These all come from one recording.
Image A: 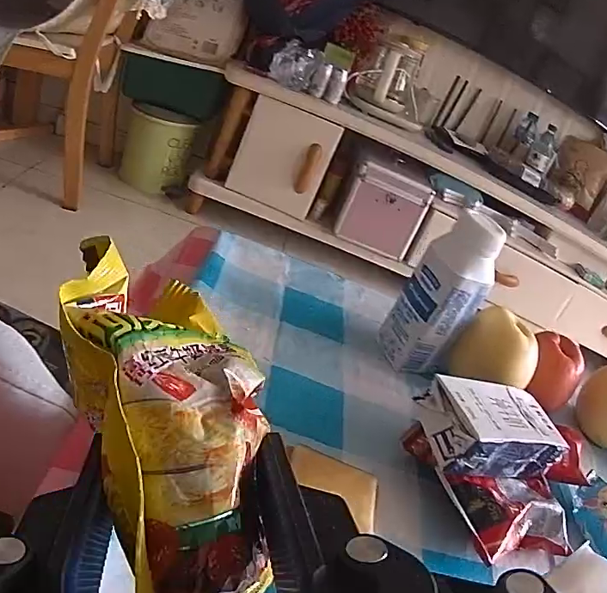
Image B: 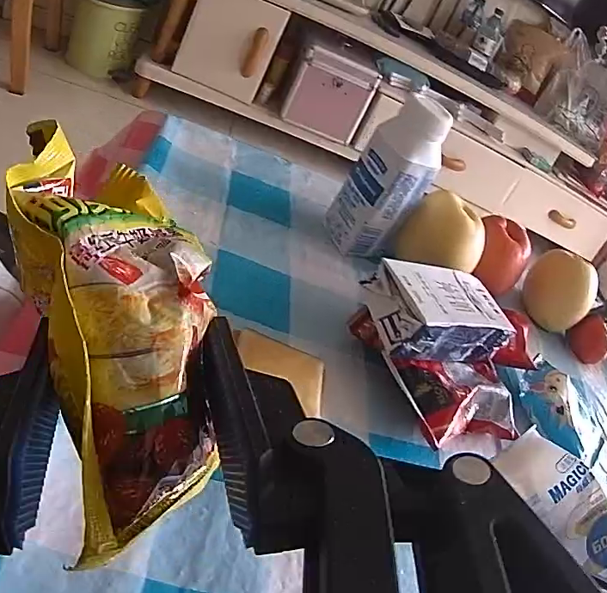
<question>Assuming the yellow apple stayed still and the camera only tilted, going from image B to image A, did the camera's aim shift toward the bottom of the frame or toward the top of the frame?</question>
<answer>Toward the top of the frame.</answer>
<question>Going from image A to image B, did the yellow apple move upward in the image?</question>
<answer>Yes.</answer>
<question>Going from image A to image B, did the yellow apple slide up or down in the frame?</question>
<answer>Up.</answer>
